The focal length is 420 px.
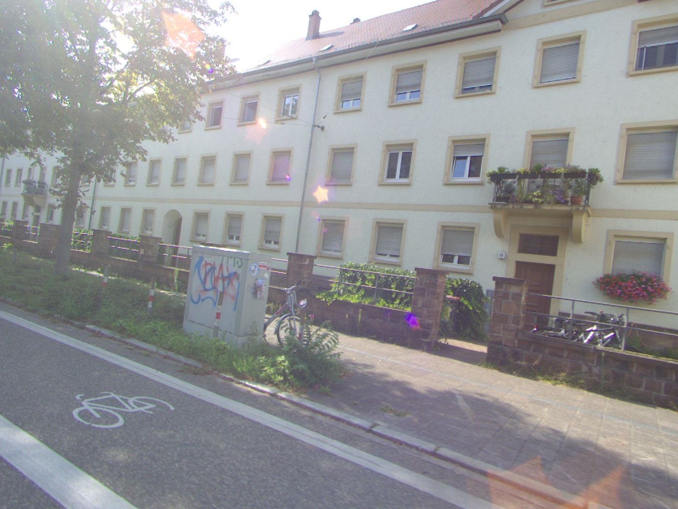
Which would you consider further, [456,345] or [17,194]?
[17,194]

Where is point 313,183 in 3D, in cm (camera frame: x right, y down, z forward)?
(-112, -304, 1866)

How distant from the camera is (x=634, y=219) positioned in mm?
11597

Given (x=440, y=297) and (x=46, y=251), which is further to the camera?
(x=46, y=251)

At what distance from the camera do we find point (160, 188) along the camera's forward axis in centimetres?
2576

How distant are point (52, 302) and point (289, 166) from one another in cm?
1311

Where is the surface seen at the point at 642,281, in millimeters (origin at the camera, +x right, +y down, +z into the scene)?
(8254, 697, 11168)

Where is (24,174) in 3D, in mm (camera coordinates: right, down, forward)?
(-28517, -6934, 38858)

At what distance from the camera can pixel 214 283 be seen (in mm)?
6673

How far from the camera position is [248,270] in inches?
248

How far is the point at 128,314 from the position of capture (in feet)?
24.2

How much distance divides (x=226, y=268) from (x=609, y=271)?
1087 cm

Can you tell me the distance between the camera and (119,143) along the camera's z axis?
9.45m

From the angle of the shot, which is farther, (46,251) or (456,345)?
(46,251)

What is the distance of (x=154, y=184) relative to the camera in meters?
26.5

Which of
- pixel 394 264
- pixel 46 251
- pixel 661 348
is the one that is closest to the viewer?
pixel 661 348

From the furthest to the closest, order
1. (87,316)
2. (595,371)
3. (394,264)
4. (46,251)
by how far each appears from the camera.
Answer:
(46,251)
(394,264)
(87,316)
(595,371)

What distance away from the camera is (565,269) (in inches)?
491

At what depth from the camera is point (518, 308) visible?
24.7ft

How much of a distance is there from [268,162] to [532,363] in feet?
52.9

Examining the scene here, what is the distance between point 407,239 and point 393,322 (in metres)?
7.14

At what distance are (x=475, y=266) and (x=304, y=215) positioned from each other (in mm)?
8002

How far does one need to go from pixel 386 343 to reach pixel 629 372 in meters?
4.28
